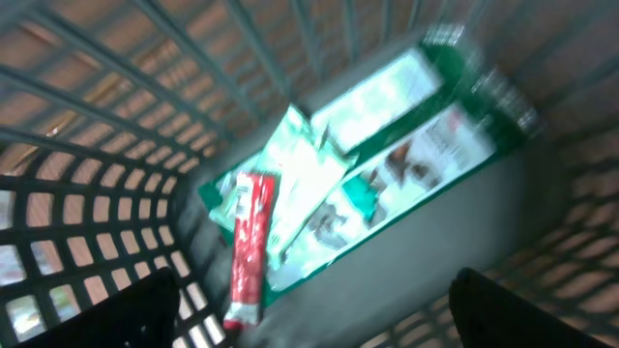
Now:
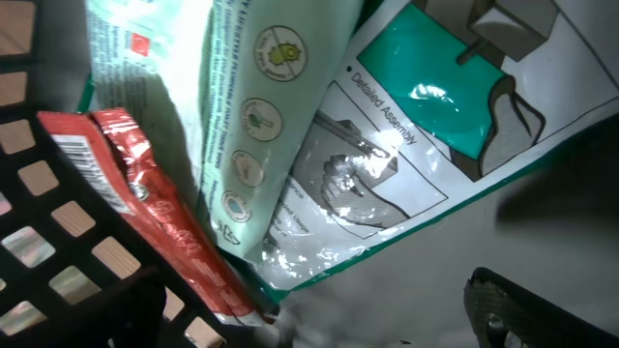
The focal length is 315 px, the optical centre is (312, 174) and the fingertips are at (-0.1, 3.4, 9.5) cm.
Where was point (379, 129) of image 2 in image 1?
[342, 209]
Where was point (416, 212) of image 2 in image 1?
[349, 241]
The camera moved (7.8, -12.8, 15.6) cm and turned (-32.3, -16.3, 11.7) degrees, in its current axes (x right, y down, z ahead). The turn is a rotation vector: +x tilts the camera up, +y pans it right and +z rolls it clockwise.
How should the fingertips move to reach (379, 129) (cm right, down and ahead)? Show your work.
Same point in image 1: (342, 209)
Lens distortion: small
With the camera's turn undone = (342, 209) rotated by (32.3, 16.3, -11.7) degrees = (436, -4)
Disparity in y = -4 − 129 = -133 px
Pixels from centre = -4 − 174 = -178 px
Depth = (focal length × move down − pixels from centre × move ahead) / disparity = (315 × (-12.8) − (-178) × 15.6) / (-133) = (-4032 − (-2776.8)) / (-133) = -1255.2 / (-133) = 9.4 cm
Right of the camera = (x − centre x) × depth / focal length = (379 − 312) × 9.4 / 315 = 2.0 cm
Down from the camera = (y − centre y) × depth / focal length = (129 − 174) × 9.4 / 315 = -1.3 cm
Offset = (right, down, depth) − fingertips = (2.0, -1.3, 9.4) − (-0.1, 3.4, 9.5) = (2.1, -4.7, -0.1) cm
Between the fingers? no
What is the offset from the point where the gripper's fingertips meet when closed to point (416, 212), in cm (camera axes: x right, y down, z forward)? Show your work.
Same point in image 1: (349, 241)
Lens distortion: small
With the camera's turn undone = (349, 241) rotated by (32.3, 16.3, -11.7) degrees = (447, 34)
Disparity in y = 34 − 212 = -178 px
Pixels from centre = 34 − 174 = -140 px
Depth = (focal length × move down − pixels from centre × move ahead) / disparity = (315 × (-12.8) − (-140) × 15.6) / (-178) = (-4032 − (-2184)) / (-178) = -1848 / (-178) = 10.4 cm
Right of the camera = (x − centre x) × depth / focal length = (416 − 312) × 10.4 / 315 = 3.4 cm
Down from the camera = (y − centre y) × depth / focal length = (212 − 174) × 10.4 / 315 = 1.3 cm
Offset = (right, down, depth) − fingertips = (3.4, 1.3, 10.4) − (-0.1, 3.4, 9.5) = (3.5, -2.1, 0.9) cm
Between the fingers? no
